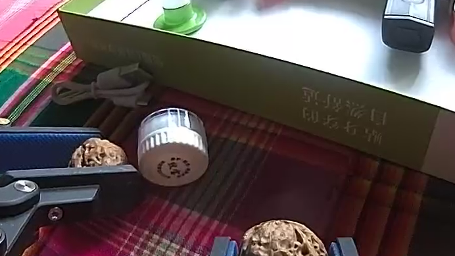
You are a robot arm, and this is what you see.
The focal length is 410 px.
the white cap seen at (174, 147) real width:
1.0 inches
the green box seen at (386, 106) distance to camera:
5.4 inches
distance the white cap seen at (174, 147) to the green box seen at (386, 106):
3.0 inches
